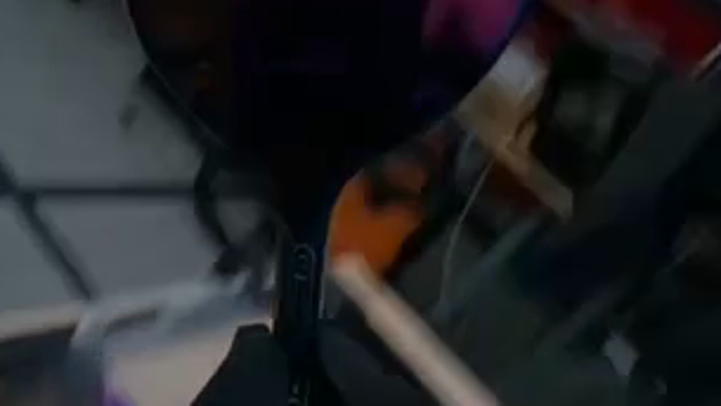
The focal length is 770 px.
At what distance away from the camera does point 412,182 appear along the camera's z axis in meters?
2.885

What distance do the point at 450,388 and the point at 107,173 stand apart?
1.923 metres

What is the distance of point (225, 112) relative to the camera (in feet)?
0.315

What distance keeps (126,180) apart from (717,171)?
95.47 inches

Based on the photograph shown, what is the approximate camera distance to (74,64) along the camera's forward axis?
9.670ft

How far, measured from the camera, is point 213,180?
2.935m

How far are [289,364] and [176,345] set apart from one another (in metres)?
0.476

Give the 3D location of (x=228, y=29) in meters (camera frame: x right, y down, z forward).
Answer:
(-0.016, -0.021, 0.093)

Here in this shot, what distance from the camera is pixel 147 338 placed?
1.697 feet

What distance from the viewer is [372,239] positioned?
2830mm

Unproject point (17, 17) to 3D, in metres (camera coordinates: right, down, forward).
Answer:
(-1.376, -0.750, 2.929)

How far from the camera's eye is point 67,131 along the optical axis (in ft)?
8.207

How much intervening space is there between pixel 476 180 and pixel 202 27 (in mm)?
3192

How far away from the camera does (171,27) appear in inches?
3.66

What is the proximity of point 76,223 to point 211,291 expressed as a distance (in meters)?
1.678

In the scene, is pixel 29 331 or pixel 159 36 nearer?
pixel 159 36

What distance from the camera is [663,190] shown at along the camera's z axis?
21.9cm

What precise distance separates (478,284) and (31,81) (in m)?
1.936

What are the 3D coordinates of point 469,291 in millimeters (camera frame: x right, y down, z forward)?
(432, 371, 3269)
